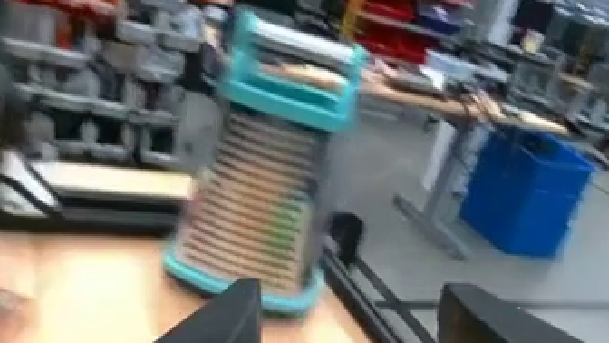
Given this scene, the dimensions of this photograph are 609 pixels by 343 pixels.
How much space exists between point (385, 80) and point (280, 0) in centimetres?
71.1

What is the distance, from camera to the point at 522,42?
5.30 m

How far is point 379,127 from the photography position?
5.14 metres

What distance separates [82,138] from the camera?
2169 millimetres

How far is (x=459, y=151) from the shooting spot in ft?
10.39

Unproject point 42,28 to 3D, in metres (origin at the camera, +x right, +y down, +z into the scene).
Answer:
(-0.886, -0.483, 1.976)

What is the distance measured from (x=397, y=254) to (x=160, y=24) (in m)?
1.52

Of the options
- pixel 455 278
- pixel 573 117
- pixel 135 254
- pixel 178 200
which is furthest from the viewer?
pixel 573 117

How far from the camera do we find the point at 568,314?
8.832ft

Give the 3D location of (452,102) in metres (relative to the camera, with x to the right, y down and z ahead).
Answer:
(0.671, -0.312, 2.705)

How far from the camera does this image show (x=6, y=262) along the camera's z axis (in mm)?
518

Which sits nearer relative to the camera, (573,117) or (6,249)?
(6,249)

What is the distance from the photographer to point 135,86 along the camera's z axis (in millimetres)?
2170

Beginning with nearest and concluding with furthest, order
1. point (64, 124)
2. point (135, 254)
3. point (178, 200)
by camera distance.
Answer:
point (135, 254)
point (178, 200)
point (64, 124)

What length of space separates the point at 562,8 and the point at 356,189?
3.01 metres

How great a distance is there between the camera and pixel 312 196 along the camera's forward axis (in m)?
0.53

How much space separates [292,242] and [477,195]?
2.99 metres

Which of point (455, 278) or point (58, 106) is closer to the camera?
point (58, 106)

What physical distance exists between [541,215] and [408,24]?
2257mm

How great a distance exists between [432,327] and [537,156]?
1.42 meters

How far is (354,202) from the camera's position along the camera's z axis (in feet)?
10.88

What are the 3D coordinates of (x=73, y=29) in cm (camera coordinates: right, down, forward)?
(-80.6, -49.1, 204.2)
